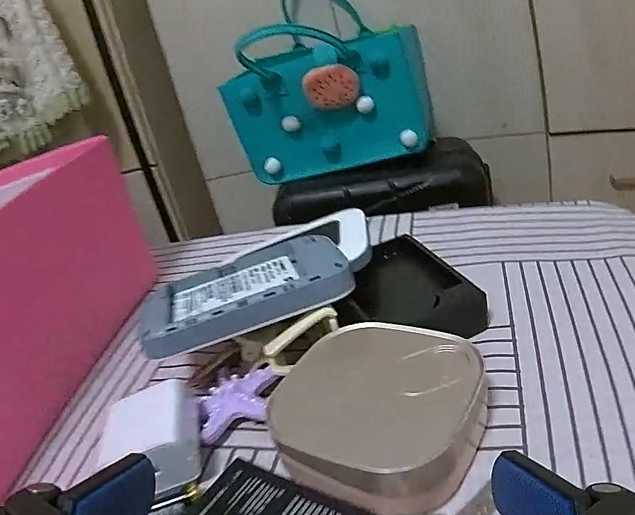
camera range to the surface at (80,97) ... 107.9 cm
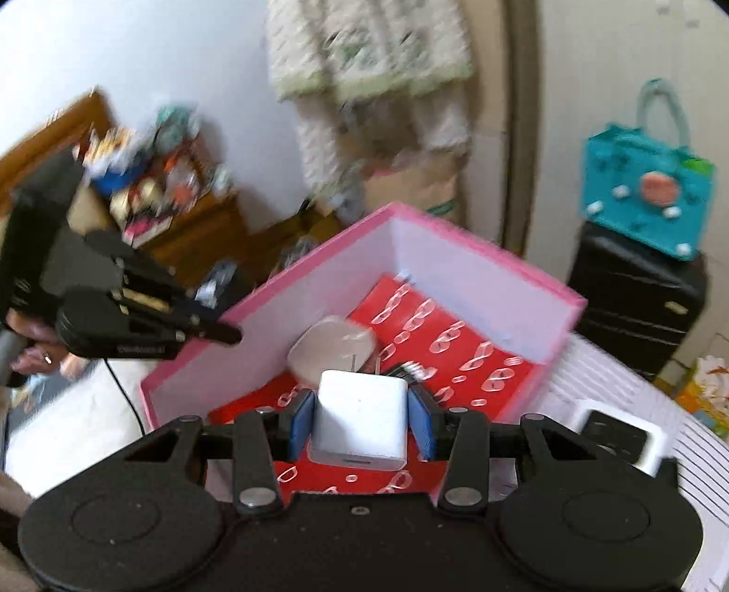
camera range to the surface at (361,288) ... 37.4 cm
